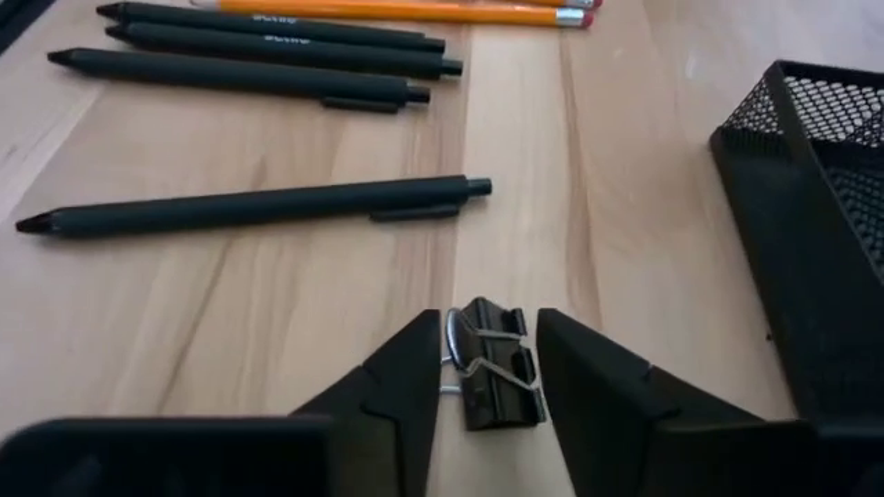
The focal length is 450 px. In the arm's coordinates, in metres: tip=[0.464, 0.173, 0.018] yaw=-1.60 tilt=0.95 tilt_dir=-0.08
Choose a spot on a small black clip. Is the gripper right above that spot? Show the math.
Small black clip: pixel (493, 376)
Spot straight below the gripper: (478, 352)
Error right in the image ≈ 0.003 m
Error up in the image ≈ -0.007 m
Image right, in the arm's axes = (cos(yaw), sin(yaw)) = (cos(-1.60), sin(-1.60)) = (-0.029, -1.000)
Image up, in the arm's axes = (-sin(yaw), cos(yaw)) = (1.000, -0.029)
Move = error right × image right + error up × image up = 0.003 × (-0.029, -1.000) + (-0.007) × (1.000, -0.029) = (-0.007, -0.003) m
Goal = tip + move = (0.464, 0.173) + (-0.007, -0.003) = (0.457, 0.170) m
Length of the move = √((-0.007)² + (-0.003)²) = 0.008 m
Lined up (within 0.02 m)? 0.008 < 0.02, so yes
